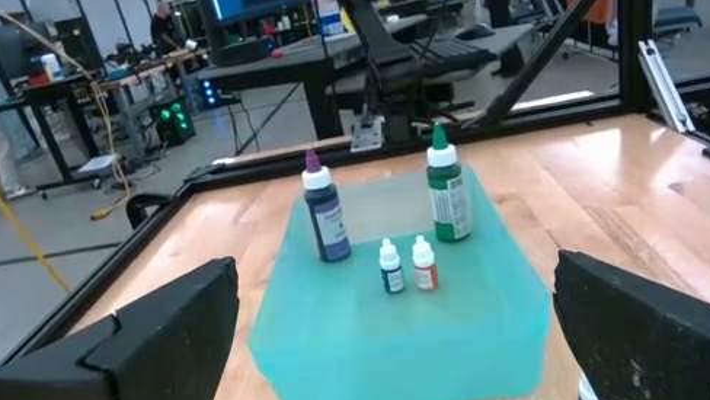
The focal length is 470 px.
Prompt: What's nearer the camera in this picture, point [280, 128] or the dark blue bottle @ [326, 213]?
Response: the dark blue bottle @ [326, 213]

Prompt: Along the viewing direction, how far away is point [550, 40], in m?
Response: about 0.68 metres

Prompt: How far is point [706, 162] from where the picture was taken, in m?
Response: about 0.52 metres

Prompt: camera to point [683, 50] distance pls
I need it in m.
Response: about 3.11 metres

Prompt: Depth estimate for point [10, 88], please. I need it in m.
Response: about 3.40 metres

